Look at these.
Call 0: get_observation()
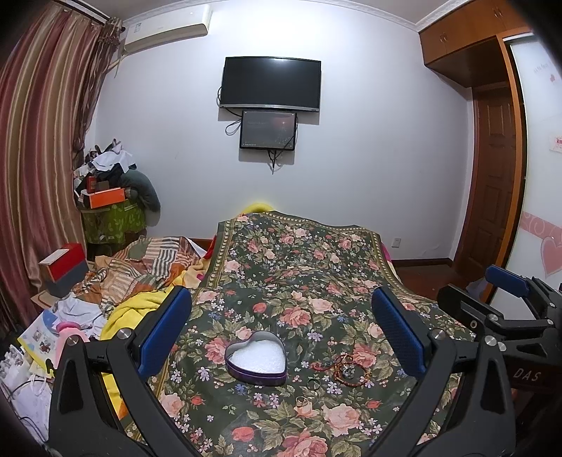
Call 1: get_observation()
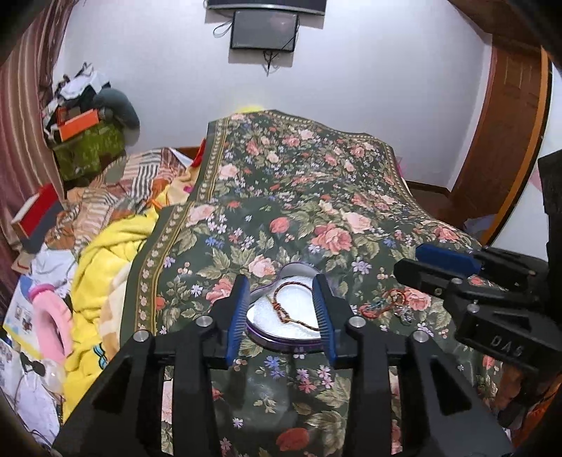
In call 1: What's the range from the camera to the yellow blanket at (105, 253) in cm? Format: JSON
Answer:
{"answer_cm": 29.2}
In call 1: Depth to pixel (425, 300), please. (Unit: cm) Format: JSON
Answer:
{"answer_cm": 25.5}
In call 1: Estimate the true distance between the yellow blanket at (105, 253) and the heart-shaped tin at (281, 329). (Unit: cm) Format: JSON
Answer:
{"answer_cm": 33.8}
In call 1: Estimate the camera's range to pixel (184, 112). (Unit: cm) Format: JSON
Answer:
{"answer_cm": 126.1}
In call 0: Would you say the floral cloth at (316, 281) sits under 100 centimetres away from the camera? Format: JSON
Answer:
{"answer": true}
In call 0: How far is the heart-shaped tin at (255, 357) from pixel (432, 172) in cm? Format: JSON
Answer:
{"answer_cm": 210.4}
